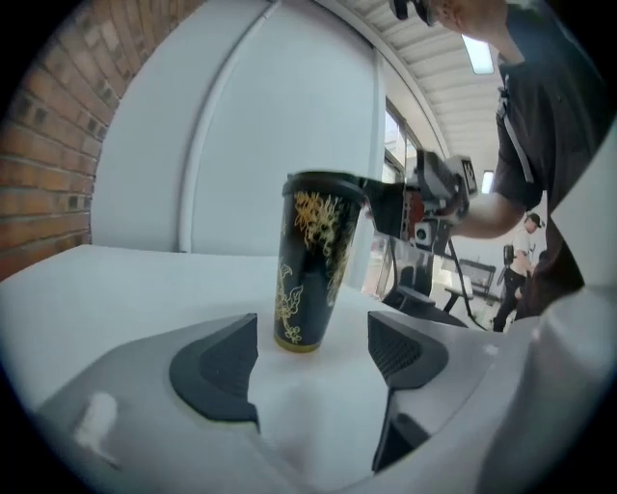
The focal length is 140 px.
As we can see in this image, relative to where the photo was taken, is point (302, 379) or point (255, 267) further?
point (255, 267)

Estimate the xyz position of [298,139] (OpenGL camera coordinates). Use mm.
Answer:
(-48, 456, -549)

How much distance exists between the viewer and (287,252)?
0.13 m

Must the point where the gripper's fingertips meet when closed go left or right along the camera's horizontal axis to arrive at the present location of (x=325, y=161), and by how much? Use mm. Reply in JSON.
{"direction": "right", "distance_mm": 68}

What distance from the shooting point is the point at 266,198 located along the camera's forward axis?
54.1 cm

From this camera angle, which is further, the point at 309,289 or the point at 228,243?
the point at 228,243

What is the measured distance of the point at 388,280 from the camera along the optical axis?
6.248 ft

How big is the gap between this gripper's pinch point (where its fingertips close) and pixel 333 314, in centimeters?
15.7

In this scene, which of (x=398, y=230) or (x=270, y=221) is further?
(x=270, y=221)

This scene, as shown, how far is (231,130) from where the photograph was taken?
0.41 meters

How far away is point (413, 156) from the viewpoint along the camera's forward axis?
1742 mm

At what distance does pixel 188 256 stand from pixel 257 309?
1.095ft

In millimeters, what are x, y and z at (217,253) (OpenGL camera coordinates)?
(-336, -32, -479)

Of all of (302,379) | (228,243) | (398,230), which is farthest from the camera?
(228,243)

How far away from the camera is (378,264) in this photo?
182.6 centimetres

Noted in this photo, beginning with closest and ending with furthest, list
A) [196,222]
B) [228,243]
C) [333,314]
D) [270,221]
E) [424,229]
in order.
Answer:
[424,229] → [333,314] → [196,222] → [228,243] → [270,221]

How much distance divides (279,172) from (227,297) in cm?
49.8

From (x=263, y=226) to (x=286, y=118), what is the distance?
0.47 metres

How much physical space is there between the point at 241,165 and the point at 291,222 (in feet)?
1.60

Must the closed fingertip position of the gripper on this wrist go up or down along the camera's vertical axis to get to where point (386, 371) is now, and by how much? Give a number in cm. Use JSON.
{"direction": "down", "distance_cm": 1.8}

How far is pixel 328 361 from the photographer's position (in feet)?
0.45

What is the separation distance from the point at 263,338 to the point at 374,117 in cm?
127.3

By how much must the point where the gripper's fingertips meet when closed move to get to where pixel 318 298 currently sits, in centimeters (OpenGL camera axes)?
(0.1, 0.3, -2.1)

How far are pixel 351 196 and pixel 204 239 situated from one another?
52.5 cm

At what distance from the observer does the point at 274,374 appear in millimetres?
111

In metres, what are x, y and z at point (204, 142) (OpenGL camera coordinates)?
(-0.358, 0.350, -0.372)

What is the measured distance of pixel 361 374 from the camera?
0.12 m
